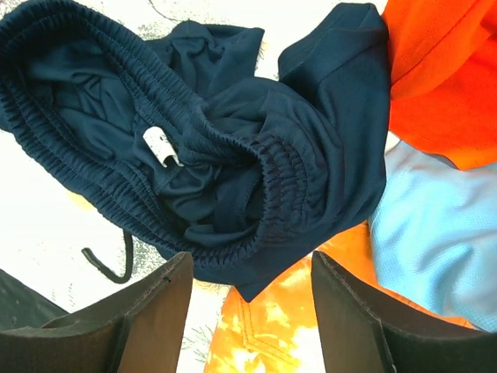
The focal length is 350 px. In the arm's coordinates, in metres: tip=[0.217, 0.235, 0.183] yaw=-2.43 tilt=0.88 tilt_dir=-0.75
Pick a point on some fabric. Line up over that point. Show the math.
Fabric: pixel (79, 96)
Spot straight below the gripper: (263, 248)
Offset right in the image ≈ -0.165 m
Offset up in the image ≈ 0.120 m
Image right, in the arm's axes = (cos(yaw), sin(yaw)) = (cos(-2.43), sin(-2.43)) = (-0.757, -0.653)
Image up, in the arm's axes = (-sin(yaw), cos(yaw)) = (0.653, -0.757)
Move = offset right × image right + offset up × image up = -0.165 × (-0.757, -0.653) + 0.120 × (0.653, -0.757) = (0.203, 0.017) m
Goal = tip + move = (0.217, 0.235) + (0.203, 0.017) = (0.420, 0.252) m
Distance to move = √(0.203² + 0.017²) = 0.204 m
Lined up to begin with (within 0.02 m)? 0.204 ≥ 0.02, so no
